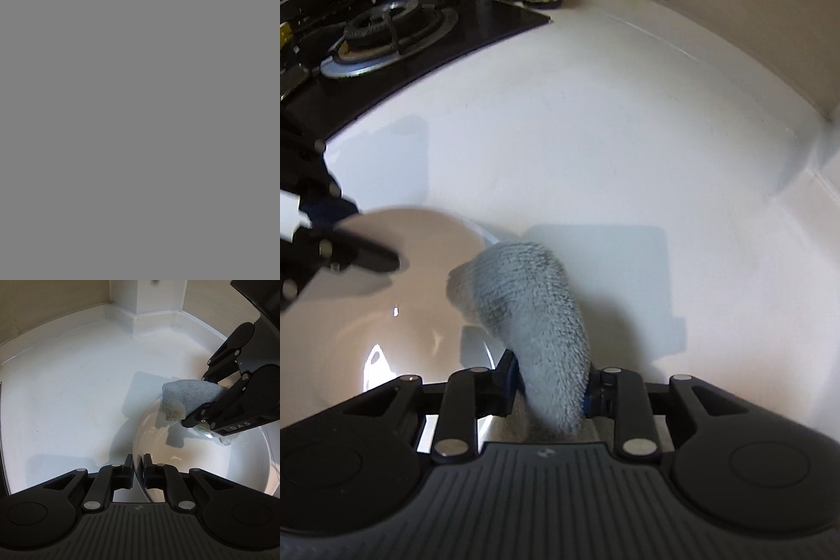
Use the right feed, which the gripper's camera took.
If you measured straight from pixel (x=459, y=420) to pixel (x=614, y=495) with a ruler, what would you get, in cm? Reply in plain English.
The real-world distance between pixel (x=459, y=420) and pixel (x=614, y=495) is approximately 4.2 centimeters.
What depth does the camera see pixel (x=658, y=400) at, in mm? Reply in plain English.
The estimated depth of pixel (x=658, y=400) from the camera is 85 millimeters.
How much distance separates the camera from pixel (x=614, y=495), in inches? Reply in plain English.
Relative to the camera, pixel (x=614, y=495) sits at a depth of 1.6 inches.
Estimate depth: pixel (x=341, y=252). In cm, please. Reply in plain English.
From the viewpoint of this photo, pixel (x=341, y=252) is 11.6 centimeters away.
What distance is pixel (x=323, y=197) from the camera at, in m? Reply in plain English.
From the lens, pixel (x=323, y=197) is about 0.114 meters away.
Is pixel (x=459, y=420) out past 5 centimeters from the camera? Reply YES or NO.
YES
